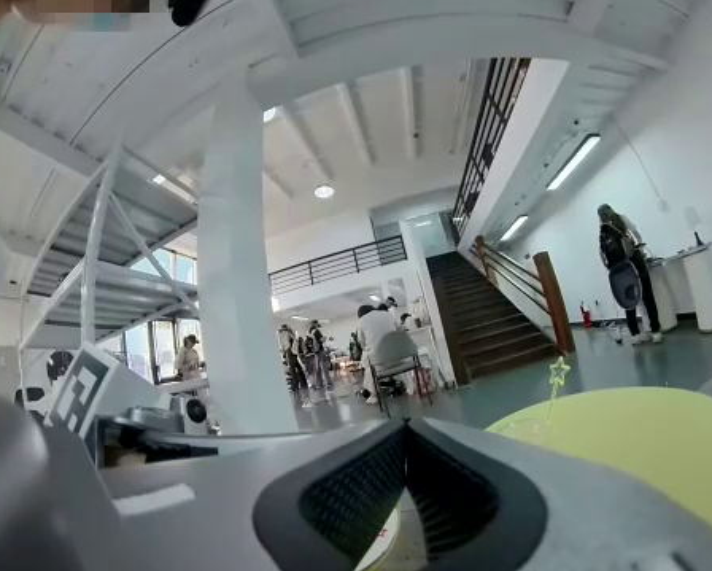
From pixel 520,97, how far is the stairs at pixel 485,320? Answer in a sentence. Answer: That's roughly 9.3 ft.
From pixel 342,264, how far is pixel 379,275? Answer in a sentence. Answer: That's roughly 3.5 ft.
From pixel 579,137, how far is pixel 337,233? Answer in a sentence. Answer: That's roughly 20.6 ft.
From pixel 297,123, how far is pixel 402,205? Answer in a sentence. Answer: That's roughly 12.2 ft.
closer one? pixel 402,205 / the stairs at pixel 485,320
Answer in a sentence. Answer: The stairs at pixel 485,320 is closest.
